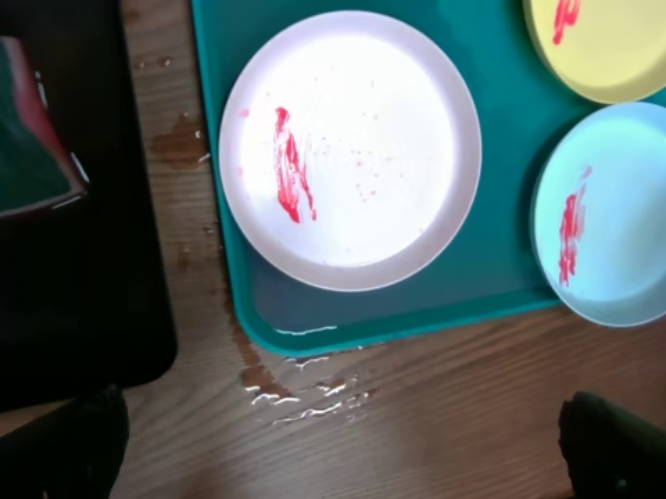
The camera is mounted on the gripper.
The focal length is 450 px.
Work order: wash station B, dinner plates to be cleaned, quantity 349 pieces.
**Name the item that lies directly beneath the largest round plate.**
A teal tray

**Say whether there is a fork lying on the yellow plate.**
No, there is no fork visible on the yellow plate.

**Does the camera see the spot at pixel (620, 211) from a shorter distance than the white plate located at (350, 150)?**
No.

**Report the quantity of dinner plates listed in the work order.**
The work order lists 349 pieces.

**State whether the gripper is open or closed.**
The gripper is open.

**How far off is the tray located at (260, 312) from whoever took this picture? Roughly is fine.**
The tray located at (260, 312) sits about 33 cm away.

